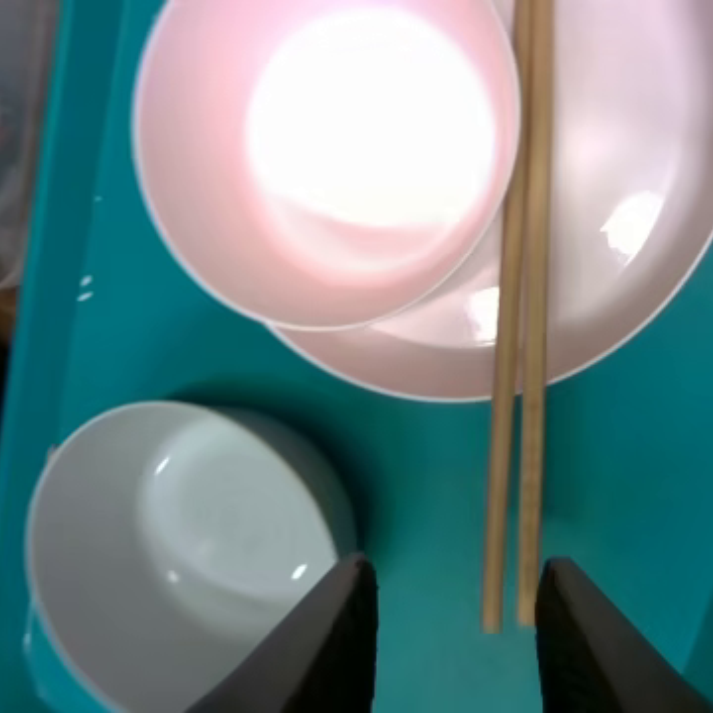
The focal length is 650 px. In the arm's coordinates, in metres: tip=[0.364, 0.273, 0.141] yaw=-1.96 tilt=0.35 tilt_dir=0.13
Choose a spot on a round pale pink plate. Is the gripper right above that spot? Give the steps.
Round pale pink plate: at (650, 52)
Going straight down, the gripper lands at: (518, 422)
Error right in the picture ≈ 0.038 m
Error up in the picture ≈ 0.115 m
Picture right, in the arm's axes = (cos(yaw), sin(yaw)) = (cos(-1.96), sin(-1.96)) = (-0.379, -0.925)
Picture up, in the arm's axes = (-sin(yaw), cos(yaw)) = (0.925, -0.379)
Move = error right * picture right + error up * picture up = 0.038 * (-0.379, -0.925) + 0.115 * (0.925, -0.379) = (0.092, -0.079) m
New position = tip + move = (0.364, 0.273) + (0.092, -0.079) = (0.456, 0.194) m
Length of the move = sqrt(0.092^2 + (-0.079)^2) = 0.121 m
Lined up (within 0.02 m)? 0.121 >= 0.02, so no
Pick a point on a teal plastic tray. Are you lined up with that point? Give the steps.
Teal plastic tray: at (694, 426)
Going straight down, the gripper lands at: (518, 422)
Error right in the picture ≈ 0.059 m
Error up in the picture ≈ -0.006 m
Picture right, in the arm's axes = (cos(yaw), sin(yaw)) = (cos(-1.96), sin(-1.96)) = (-0.379, -0.925)
Picture up, in the arm's axes = (-sin(yaw), cos(yaw)) = (0.925, -0.379)
Move = error right * picture right + error up * picture up = 0.059 * (-0.379, -0.925) + (-0.006) * (0.925, -0.379) = (-0.028, -0.052) m
New position = tip + move = (0.364, 0.273) + (-0.028, -0.052) = (0.336, 0.221) m
Length of the move = sqrt((-0.028)^2 + (-0.052)^2) = 0.059 m
Lined up (within 0.02 m)? 0.059 >= 0.02, so no
